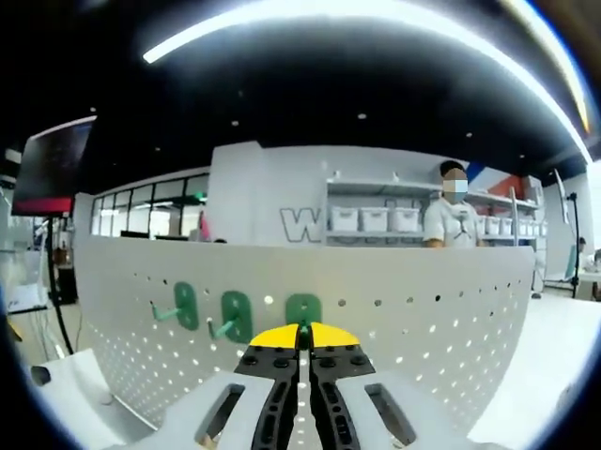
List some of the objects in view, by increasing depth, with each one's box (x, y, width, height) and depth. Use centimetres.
1. green hook: [208, 318, 29, 22]; 12.9 cm
2. white storage bin: [392, 207, 28, 25]; 189.3 cm
3. white storage bin: [361, 207, 27, 25]; 199.1 cm
4. white storage bin: [331, 206, 28, 26]; 201.2 cm
5. white shelf: [327, 179, 211, 32]; 216.7 cm

